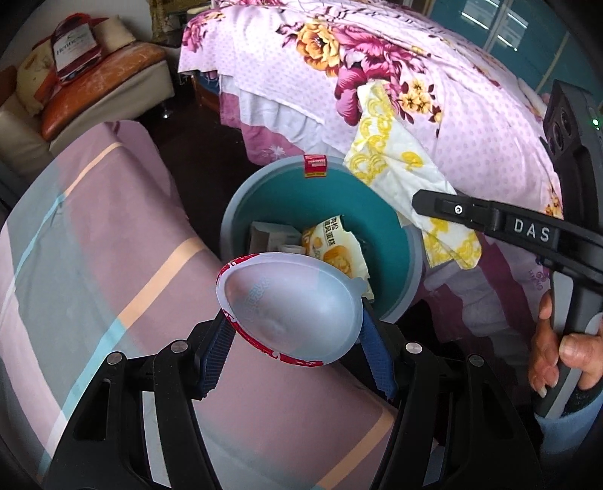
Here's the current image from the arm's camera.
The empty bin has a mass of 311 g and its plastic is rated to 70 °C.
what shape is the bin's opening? Round
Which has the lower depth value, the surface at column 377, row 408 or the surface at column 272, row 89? surface at column 377, row 408
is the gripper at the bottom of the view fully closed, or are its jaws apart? Its jaws are apart, with a plastic cup between them.
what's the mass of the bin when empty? The empty bin's mass is 311 g.
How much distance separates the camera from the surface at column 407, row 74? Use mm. 225
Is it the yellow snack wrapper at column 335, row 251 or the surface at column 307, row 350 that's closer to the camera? surface at column 307, row 350
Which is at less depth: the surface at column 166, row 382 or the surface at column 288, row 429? surface at column 166, row 382
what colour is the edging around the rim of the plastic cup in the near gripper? The edging is red.
